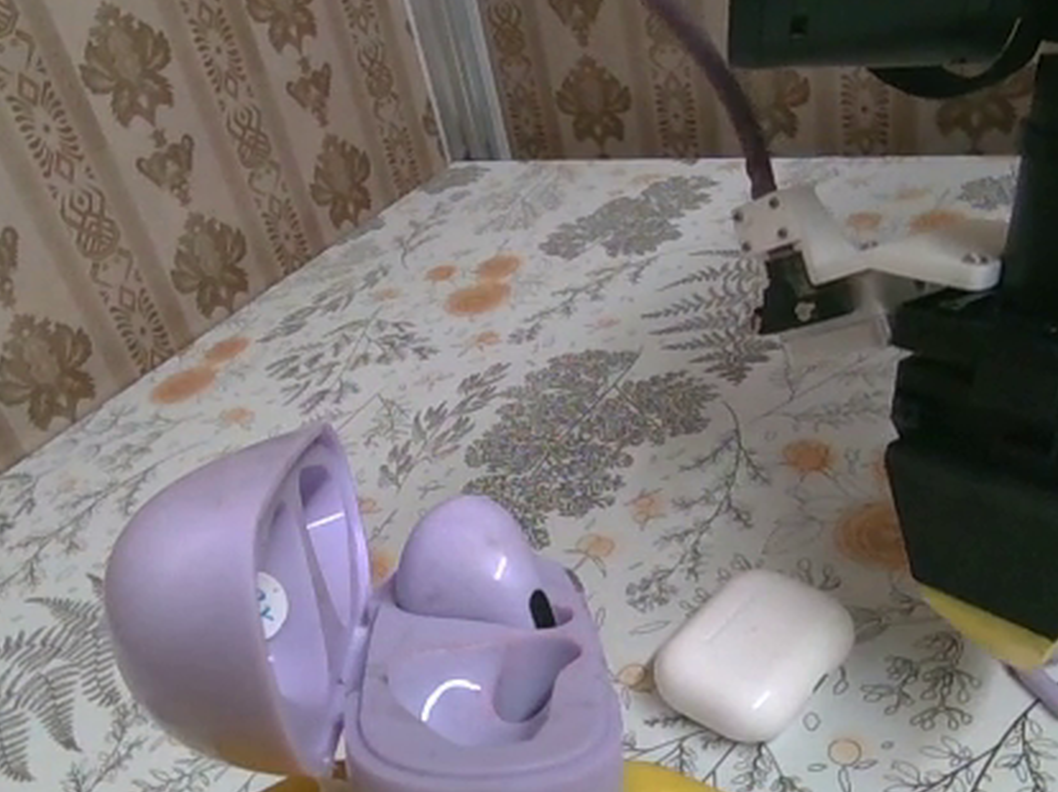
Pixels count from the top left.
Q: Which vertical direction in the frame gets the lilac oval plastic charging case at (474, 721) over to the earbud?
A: Up
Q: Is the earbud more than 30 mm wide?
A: Nope
